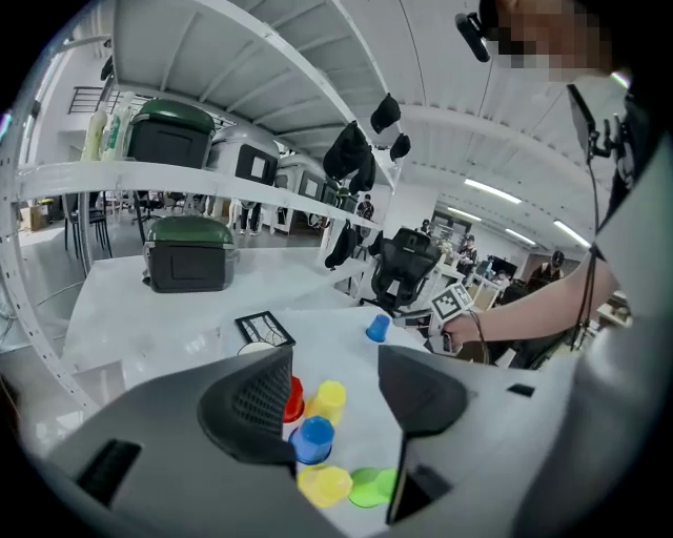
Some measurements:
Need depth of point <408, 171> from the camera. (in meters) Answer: Roughly 3.832 m.
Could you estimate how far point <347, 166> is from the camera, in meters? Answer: Roughly 0.583 m.
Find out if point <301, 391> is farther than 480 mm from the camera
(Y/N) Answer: N.
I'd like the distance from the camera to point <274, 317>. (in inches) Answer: Roughly 18.1 in.
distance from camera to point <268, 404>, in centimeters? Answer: Roughly 6.3 cm.
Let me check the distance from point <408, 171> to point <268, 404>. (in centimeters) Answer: Roughly 514.5 cm.
